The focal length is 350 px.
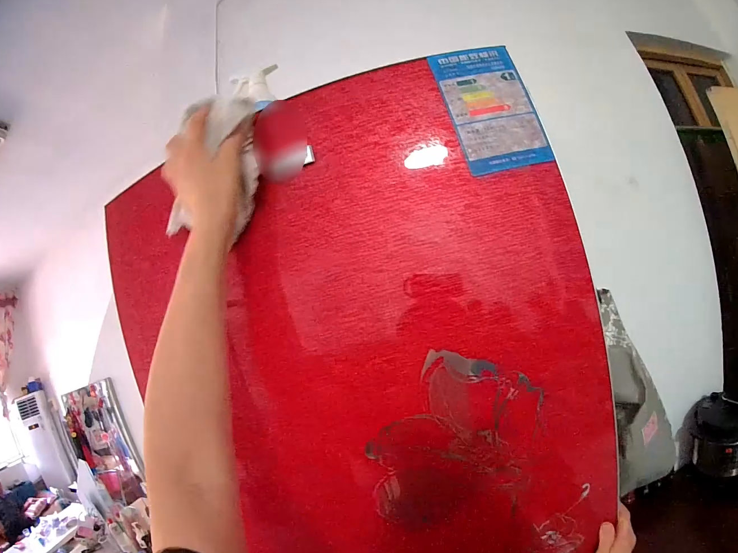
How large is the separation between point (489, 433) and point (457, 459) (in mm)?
45

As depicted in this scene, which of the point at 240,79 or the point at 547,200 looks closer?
the point at 547,200

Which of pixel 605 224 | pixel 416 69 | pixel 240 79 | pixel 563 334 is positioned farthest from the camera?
pixel 605 224

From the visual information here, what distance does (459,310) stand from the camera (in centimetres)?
33.4

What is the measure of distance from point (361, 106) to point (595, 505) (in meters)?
0.563

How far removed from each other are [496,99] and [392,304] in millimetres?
255

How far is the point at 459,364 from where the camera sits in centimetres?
33.4

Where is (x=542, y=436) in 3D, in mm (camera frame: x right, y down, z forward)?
(186, 172, 314)

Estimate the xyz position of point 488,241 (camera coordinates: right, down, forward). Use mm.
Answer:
(119, -37, 333)

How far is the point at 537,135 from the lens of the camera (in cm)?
32.4

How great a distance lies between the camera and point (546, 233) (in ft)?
1.058

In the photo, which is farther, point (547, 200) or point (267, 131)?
point (267, 131)

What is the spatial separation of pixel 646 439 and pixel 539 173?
1.168 feet

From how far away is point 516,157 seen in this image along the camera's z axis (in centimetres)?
32.5

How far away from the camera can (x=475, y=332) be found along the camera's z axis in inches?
13.02

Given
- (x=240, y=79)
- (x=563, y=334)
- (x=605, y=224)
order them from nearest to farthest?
(x=563, y=334), (x=240, y=79), (x=605, y=224)

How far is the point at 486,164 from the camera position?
333 mm

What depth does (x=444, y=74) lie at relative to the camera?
0.341 metres

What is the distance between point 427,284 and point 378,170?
130 millimetres

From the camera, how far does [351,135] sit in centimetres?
35.9

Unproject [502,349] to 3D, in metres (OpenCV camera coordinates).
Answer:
(0.134, 0.072, 0.326)

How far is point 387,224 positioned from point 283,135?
166mm

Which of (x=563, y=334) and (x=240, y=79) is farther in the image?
(x=240, y=79)
